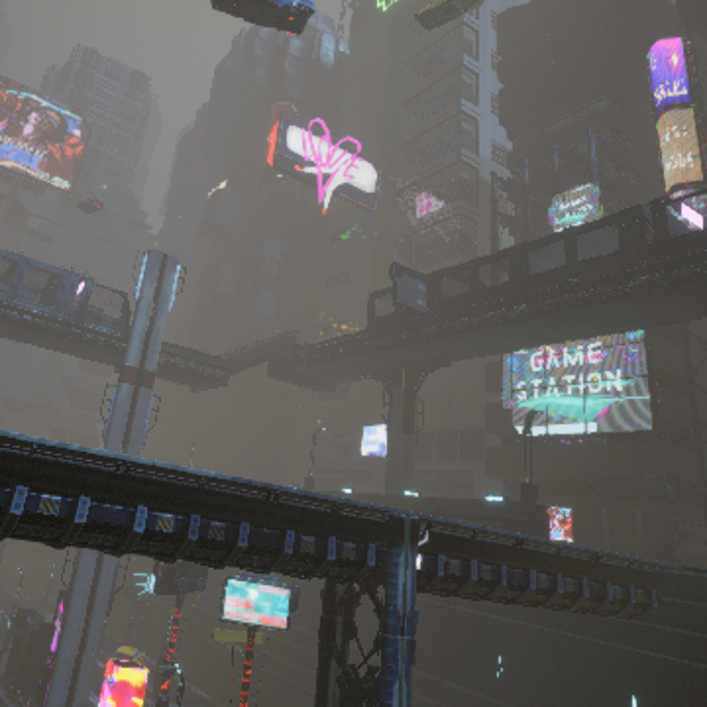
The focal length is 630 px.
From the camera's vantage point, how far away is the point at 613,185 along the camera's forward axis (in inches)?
1790

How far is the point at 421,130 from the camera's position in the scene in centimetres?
6868

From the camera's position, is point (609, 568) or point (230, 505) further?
point (609, 568)

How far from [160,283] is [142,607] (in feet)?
104

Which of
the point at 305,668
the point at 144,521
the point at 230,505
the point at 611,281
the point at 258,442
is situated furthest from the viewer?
the point at 258,442

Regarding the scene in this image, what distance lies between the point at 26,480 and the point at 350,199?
6043 centimetres

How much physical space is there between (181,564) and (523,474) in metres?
24.5

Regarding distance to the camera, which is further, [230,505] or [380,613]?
[380,613]

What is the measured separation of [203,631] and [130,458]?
135 ft

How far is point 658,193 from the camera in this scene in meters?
48.3

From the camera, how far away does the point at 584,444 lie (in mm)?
42224

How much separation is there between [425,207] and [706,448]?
34.6m

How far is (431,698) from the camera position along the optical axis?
33.4 m

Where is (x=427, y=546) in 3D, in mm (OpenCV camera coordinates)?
(1856, 5297, 19550)

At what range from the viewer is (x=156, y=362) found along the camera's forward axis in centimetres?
3899

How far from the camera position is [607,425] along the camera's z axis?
4104 centimetres

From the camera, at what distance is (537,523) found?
32753 mm

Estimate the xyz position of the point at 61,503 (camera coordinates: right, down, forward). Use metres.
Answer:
(-6.15, 3.10, 12.88)

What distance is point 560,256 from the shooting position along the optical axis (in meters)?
37.9

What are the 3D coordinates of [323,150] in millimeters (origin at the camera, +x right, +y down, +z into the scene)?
(-3554, -22721, 67475)

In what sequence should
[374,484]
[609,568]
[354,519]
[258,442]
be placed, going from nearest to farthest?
[354,519] < [609,568] < [374,484] < [258,442]

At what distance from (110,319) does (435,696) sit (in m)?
26.6

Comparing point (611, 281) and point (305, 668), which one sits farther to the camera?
point (305, 668)
